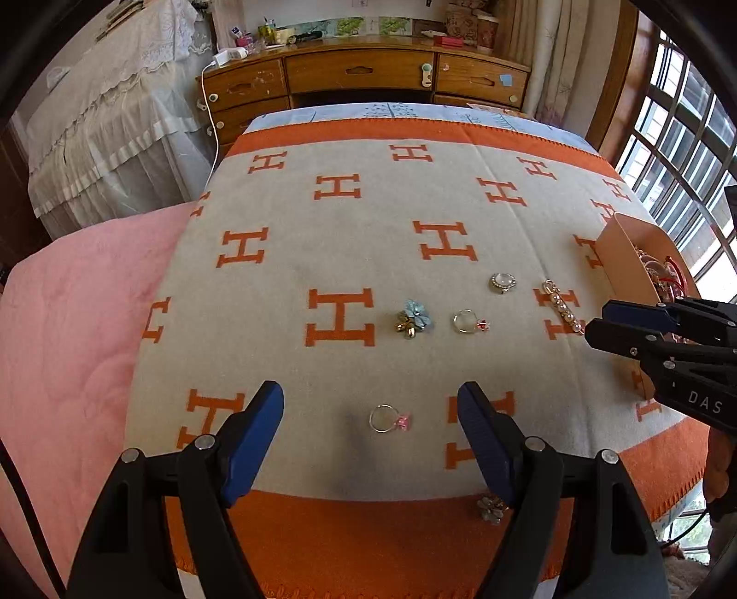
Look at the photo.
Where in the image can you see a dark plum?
I don't see the dark plum anywhere in the frame.
Tell me if the pearl pin at 563,306 is beyond 9 cm from the camera.
yep
